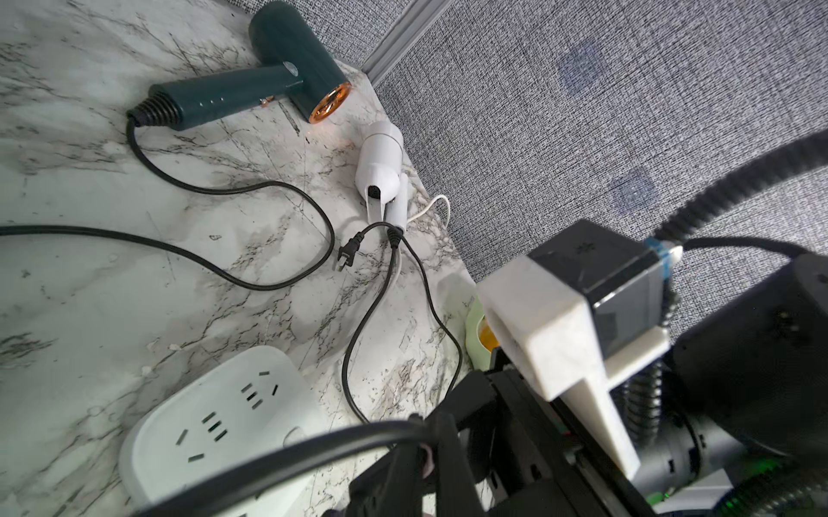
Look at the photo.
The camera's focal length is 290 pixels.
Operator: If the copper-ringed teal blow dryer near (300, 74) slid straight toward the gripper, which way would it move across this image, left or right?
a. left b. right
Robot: b
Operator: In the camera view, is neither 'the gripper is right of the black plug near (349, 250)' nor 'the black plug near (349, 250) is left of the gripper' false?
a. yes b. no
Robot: a
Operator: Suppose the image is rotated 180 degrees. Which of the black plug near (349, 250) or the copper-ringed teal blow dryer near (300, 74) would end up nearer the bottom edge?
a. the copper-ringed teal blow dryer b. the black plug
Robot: a
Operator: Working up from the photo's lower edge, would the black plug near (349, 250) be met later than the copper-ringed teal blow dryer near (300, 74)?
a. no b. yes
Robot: a
